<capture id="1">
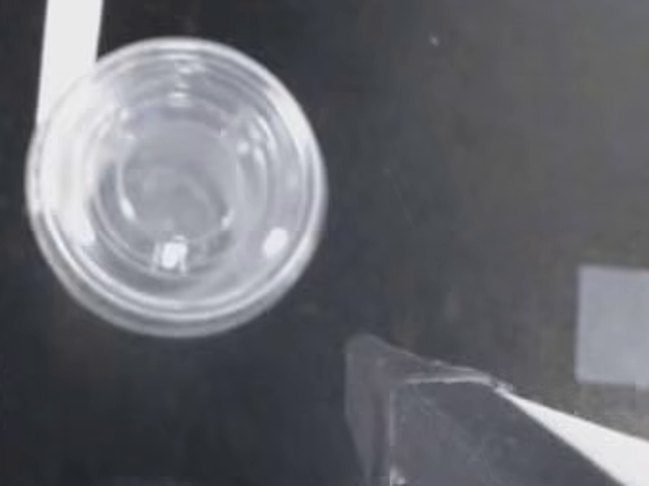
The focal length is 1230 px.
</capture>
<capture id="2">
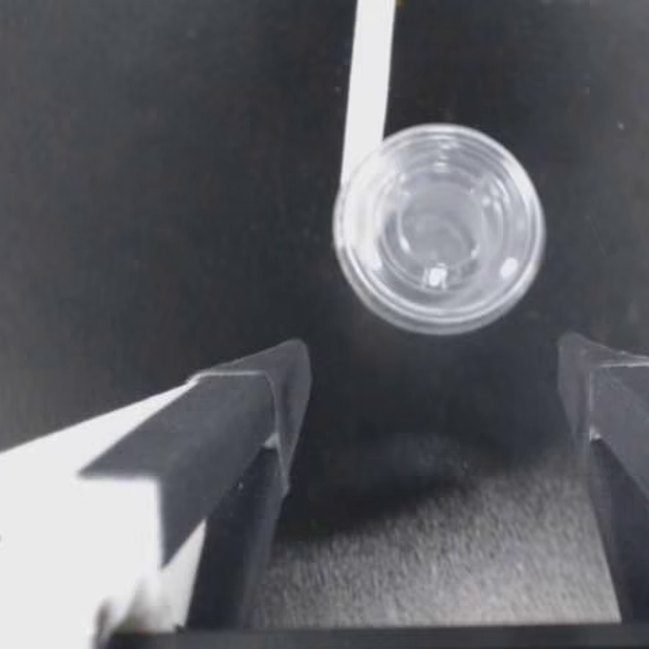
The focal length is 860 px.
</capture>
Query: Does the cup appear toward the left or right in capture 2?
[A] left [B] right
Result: [B] right
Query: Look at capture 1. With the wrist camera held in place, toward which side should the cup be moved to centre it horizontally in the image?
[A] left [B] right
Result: [B] right
